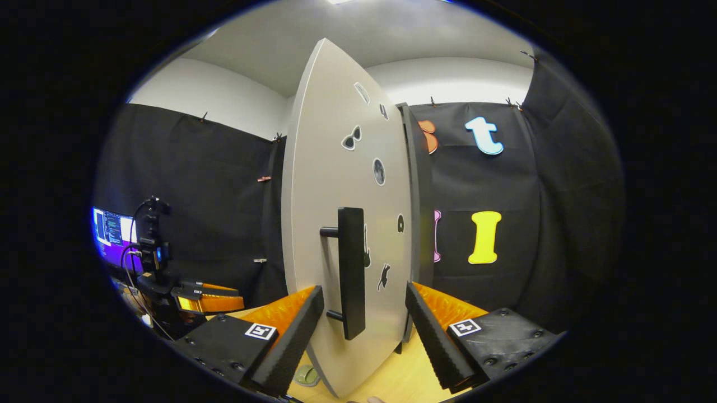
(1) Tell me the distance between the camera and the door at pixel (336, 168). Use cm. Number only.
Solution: 17.0
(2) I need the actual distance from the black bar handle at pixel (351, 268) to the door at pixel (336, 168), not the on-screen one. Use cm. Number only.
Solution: 10.7
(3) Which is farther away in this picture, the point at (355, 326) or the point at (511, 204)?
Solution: point at (511, 204)
